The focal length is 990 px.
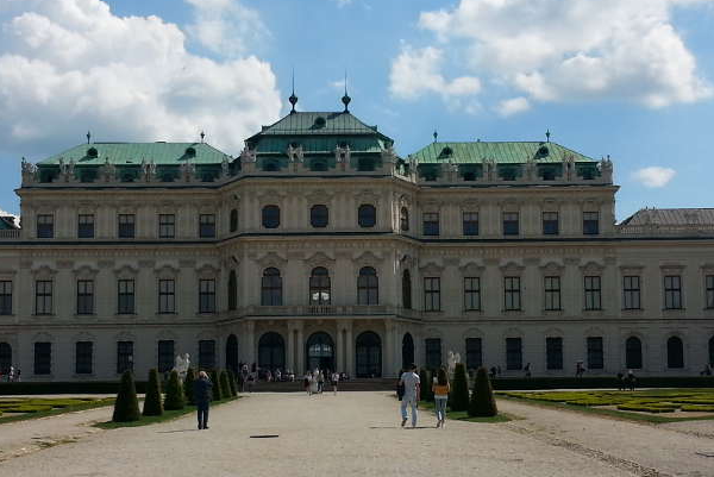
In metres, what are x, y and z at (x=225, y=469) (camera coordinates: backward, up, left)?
(-16.23, -3.86, 2.20)

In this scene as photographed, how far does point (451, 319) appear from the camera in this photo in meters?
68.7

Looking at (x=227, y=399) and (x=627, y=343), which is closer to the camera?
(x=227, y=399)

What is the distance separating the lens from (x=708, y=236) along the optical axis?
7036 cm

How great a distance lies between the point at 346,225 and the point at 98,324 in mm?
18629

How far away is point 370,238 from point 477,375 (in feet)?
112

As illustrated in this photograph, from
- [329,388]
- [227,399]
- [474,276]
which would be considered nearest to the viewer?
[227,399]

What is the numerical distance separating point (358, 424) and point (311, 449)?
8057 mm

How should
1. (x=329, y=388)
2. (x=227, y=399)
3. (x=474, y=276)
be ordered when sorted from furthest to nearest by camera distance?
1. (x=474, y=276)
2. (x=329, y=388)
3. (x=227, y=399)

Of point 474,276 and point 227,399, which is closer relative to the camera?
point 227,399

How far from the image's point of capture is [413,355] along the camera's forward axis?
67084 mm

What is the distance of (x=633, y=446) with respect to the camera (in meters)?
20.4

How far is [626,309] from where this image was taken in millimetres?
69717

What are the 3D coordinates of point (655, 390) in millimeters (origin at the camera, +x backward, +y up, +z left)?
(-50669, -7807, -15228)

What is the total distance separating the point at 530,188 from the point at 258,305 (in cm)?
2085

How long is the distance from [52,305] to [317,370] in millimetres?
22695

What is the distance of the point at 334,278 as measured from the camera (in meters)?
65.3

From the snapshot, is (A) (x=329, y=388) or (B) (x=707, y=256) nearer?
(A) (x=329, y=388)

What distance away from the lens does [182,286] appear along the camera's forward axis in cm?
6830

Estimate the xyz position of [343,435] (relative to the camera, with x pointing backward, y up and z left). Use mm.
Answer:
(-23121, -4680, 323)

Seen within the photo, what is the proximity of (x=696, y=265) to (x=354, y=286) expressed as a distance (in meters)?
24.5

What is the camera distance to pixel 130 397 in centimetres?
2916

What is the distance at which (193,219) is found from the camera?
6933 centimetres
